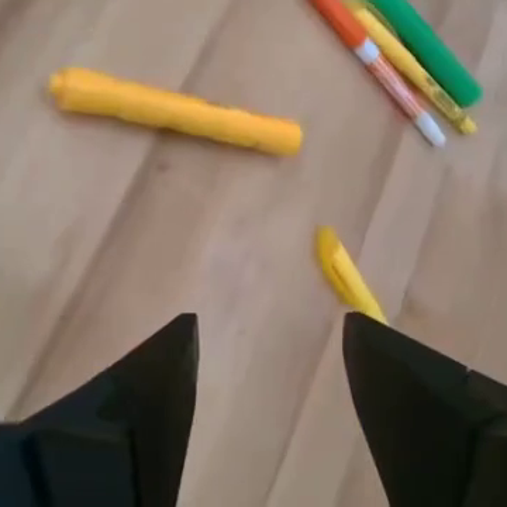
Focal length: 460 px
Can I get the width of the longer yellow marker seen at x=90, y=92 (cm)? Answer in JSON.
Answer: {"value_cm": 1.6}
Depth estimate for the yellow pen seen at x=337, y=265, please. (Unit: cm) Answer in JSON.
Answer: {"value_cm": 26.3}
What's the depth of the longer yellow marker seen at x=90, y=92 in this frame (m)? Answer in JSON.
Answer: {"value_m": 0.189}
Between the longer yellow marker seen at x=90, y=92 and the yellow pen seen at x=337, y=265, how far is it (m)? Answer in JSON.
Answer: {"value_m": 0.158}
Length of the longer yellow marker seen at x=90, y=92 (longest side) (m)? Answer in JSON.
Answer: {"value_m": 0.124}
